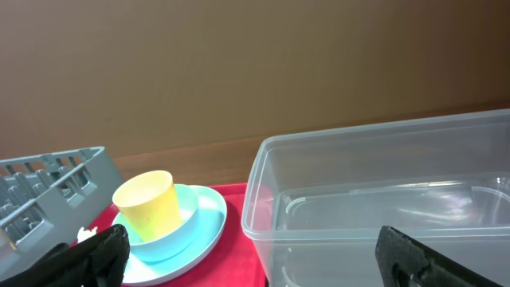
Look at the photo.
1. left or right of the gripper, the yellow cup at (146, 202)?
left
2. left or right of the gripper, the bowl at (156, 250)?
left
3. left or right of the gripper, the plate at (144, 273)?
left
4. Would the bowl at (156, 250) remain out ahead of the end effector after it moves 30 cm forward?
No.
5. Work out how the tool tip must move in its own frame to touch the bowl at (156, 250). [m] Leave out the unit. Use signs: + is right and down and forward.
(-0.114, 0.169, 0.149)
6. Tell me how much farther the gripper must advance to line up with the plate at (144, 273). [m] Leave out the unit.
0.140
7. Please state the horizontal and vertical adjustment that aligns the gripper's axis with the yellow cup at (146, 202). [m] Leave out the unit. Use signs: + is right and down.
(-0.124, 0.116)
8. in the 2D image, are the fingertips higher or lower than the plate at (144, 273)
Higher.
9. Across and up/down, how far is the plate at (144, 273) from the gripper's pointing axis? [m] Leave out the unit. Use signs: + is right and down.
(-0.129, 0.197)
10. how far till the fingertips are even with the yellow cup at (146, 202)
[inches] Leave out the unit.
6.7
